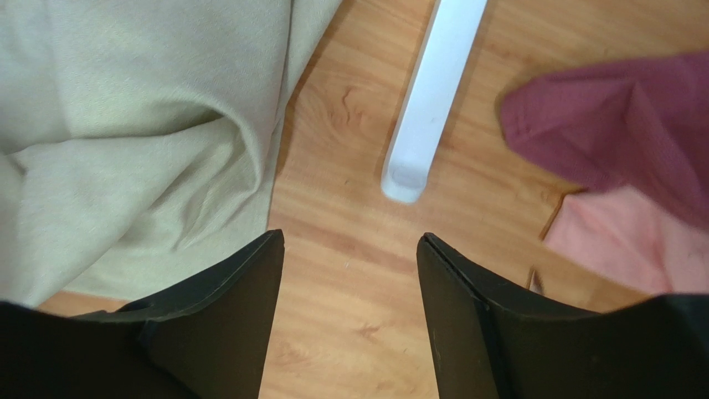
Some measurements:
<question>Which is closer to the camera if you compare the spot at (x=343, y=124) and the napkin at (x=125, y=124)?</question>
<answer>The napkin at (x=125, y=124), by the look of it.</answer>
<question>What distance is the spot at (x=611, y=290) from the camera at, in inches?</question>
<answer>Maybe 11.5 inches.</answer>
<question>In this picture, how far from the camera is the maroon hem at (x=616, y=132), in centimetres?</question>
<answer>Maybe 22.9 centimetres.</answer>
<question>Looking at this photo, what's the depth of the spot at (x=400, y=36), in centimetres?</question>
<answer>Its depth is about 24.9 centimetres.</answer>
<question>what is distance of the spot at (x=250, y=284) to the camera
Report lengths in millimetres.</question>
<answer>Looks like 107 millimetres.</answer>
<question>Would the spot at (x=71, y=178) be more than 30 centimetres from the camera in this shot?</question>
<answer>No.</answer>
